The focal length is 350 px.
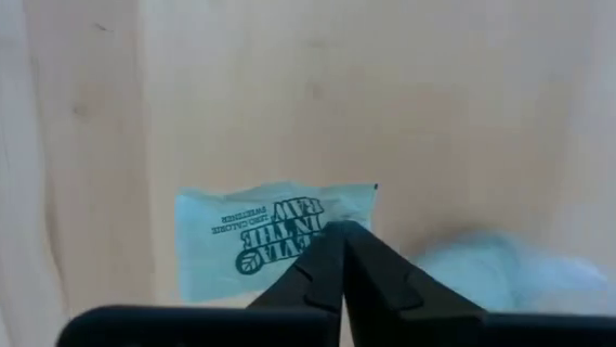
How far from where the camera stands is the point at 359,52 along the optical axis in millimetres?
147

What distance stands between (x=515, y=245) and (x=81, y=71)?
0.21 m

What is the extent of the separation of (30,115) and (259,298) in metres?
0.15

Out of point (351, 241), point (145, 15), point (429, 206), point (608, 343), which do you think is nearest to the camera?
point (608, 343)

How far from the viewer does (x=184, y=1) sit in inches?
5.56

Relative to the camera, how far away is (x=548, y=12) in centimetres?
14.5

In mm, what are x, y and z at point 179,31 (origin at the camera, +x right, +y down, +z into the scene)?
(-53, -58, 144)

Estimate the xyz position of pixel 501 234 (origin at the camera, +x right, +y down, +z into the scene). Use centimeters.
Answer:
(9.1, 2.9, 16.6)

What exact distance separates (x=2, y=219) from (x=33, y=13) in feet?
0.31

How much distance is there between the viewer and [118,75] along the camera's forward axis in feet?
0.48

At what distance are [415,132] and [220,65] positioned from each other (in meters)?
0.09

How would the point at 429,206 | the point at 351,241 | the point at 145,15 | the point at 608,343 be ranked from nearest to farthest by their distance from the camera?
the point at 608,343, the point at 351,241, the point at 145,15, the point at 429,206

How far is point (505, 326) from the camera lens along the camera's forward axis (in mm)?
34

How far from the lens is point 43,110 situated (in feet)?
0.49

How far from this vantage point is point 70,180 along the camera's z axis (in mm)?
156

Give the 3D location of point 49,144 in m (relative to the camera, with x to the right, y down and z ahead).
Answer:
(-0.116, -0.013, 0.152)

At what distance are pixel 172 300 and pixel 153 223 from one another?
1.60 inches

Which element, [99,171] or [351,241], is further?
[99,171]

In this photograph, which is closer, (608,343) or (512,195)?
(608,343)

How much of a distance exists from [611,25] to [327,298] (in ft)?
0.56

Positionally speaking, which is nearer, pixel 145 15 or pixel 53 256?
pixel 145 15

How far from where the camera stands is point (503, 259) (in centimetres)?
16.5

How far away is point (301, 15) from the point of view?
0.470ft
